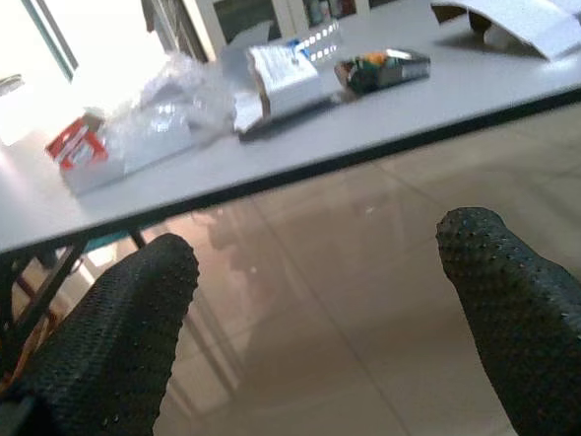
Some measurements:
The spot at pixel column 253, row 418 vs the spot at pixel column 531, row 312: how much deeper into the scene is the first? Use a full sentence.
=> The range offset of the spot at pixel column 253, row 418 beyond the spot at pixel column 531, row 312 is 82.2cm.
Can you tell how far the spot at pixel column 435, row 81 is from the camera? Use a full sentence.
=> Measured from the camera, the spot at pixel column 435, row 81 is 40.3cm away.
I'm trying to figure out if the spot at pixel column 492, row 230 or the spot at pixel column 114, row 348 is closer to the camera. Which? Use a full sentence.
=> Between the spot at pixel column 114, row 348 and the spot at pixel column 492, row 230, the nearer to the camera turns out to be the spot at pixel column 114, row 348.
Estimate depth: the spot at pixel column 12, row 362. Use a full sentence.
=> The spot at pixel column 12, row 362 sits 66.6cm from the camera.
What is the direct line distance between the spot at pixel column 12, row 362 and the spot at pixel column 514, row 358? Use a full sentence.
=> Measured point to point, the spot at pixel column 12, row 362 and the spot at pixel column 514, row 358 are 80.9cm apart.
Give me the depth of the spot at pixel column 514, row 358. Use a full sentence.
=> The z-distance from the camera to the spot at pixel column 514, row 358 is 7.0cm.
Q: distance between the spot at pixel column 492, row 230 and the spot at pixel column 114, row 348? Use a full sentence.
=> A string stretched from the spot at pixel column 492, row 230 to the spot at pixel column 114, row 348 would measure 8.1cm.
